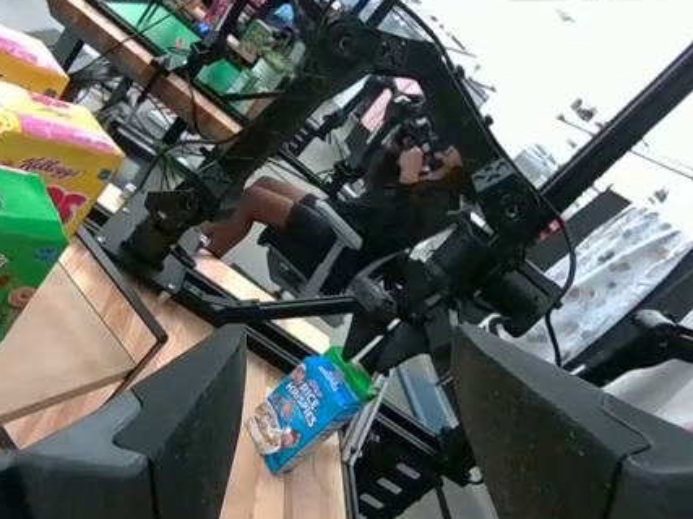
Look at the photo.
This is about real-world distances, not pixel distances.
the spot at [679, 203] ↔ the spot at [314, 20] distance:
4286 mm
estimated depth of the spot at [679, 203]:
4062 mm
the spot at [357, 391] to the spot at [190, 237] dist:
355 mm
